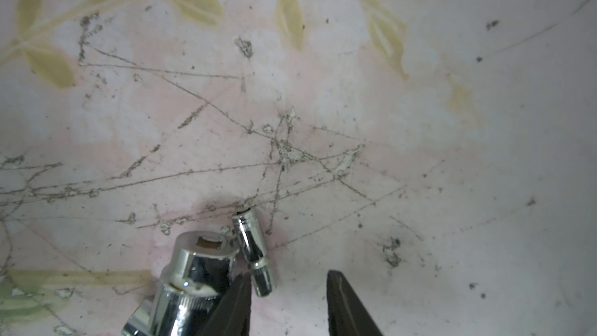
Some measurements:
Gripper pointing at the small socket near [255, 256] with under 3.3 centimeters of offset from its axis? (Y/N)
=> Y
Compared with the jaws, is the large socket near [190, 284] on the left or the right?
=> Left
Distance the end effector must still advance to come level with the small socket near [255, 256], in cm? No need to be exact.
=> 1 centimeter
